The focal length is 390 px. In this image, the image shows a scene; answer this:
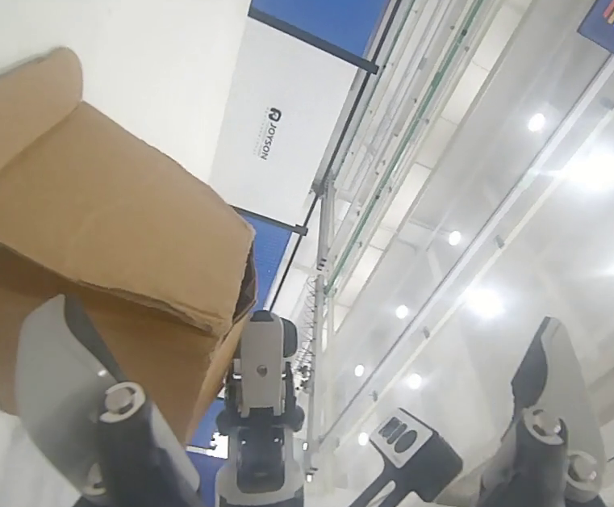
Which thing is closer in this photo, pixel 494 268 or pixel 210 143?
pixel 210 143

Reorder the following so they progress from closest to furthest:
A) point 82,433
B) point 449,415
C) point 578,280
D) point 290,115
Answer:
point 82,433 → point 290,115 → point 578,280 → point 449,415

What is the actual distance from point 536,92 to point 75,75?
5.77 meters

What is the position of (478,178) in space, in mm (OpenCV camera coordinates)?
(2472, -1092, 5515)

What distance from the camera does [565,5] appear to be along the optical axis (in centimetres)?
435.2

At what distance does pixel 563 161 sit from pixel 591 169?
32.0 centimetres

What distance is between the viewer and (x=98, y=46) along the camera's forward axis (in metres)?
0.17

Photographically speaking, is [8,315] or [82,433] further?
[8,315]

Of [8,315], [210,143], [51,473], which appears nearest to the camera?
[8,315]

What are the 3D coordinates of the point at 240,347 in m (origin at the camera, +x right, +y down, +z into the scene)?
(-0.033, 0.047, 0.193)

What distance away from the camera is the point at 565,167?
14.148 ft

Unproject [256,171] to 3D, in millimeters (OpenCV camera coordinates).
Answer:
(-410, -672, 3339)

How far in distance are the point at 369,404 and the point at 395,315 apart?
1.71 m

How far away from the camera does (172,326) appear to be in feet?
0.46

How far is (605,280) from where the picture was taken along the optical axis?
405.5 centimetres

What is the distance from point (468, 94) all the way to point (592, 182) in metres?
2.25

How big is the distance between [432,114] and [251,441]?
6.16 m

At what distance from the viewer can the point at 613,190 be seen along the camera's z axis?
13.231 feet

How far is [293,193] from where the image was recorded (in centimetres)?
339.5

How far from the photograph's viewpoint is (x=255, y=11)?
9.118ft

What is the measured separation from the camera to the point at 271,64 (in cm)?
291.9

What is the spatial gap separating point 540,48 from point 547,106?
74.4 cm

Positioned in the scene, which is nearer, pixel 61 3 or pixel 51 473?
pixel 61 3
